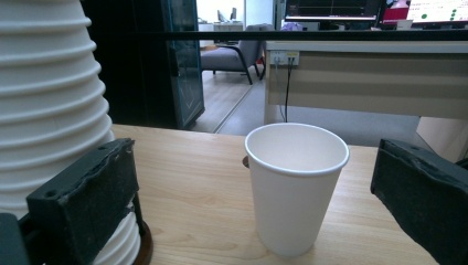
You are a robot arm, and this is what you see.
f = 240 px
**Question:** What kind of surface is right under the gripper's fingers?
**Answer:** A light wooden tabletop

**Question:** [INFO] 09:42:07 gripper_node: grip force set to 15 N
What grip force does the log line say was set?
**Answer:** The grip force was set to 15 N.

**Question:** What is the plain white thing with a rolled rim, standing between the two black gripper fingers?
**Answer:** A cup

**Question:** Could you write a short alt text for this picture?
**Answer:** A robot gripper's black fingers reach toward a white cup on a wooden table in an office.

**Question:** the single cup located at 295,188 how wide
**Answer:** 0.2 ft.

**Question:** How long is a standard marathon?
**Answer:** About 42.2 kilometres

